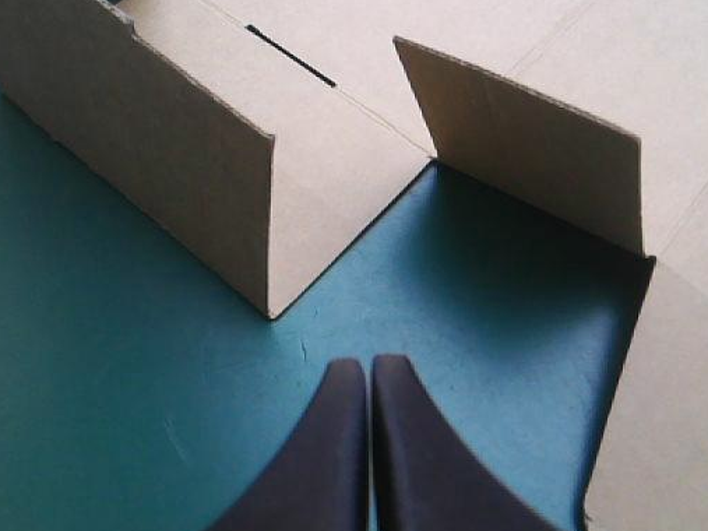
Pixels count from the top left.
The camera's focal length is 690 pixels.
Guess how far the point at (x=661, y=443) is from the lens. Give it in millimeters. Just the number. 253
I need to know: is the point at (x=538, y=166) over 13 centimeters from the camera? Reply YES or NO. YES
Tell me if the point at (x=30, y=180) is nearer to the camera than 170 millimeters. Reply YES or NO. NO
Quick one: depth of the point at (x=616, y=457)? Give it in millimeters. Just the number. 251
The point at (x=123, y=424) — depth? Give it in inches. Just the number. 9.9
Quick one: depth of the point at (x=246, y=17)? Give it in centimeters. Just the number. 33.8
